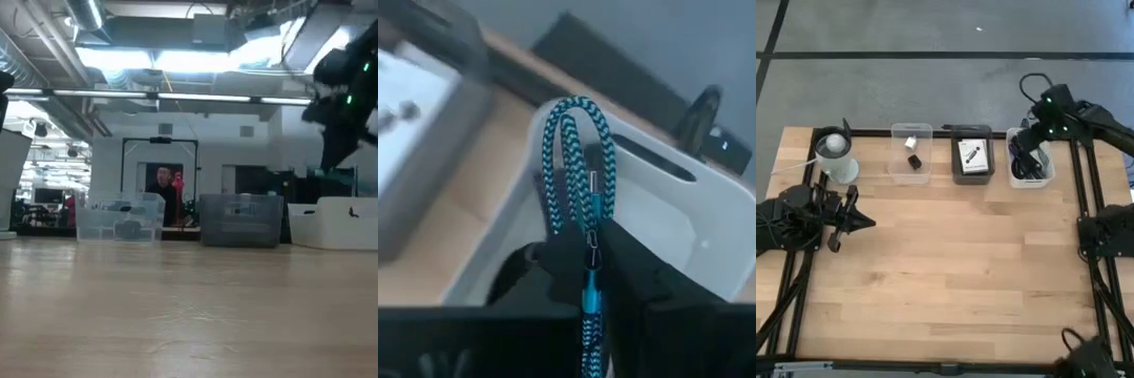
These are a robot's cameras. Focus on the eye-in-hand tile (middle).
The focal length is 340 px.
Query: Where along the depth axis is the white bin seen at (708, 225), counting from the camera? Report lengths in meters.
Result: 0.22 m
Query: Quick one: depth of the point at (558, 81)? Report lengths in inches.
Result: 11 in
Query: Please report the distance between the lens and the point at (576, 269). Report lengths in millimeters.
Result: 74 mm
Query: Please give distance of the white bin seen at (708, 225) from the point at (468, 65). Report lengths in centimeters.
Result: 20 cm
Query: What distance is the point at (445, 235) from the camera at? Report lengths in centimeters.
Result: 26 cm
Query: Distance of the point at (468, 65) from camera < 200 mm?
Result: Nope
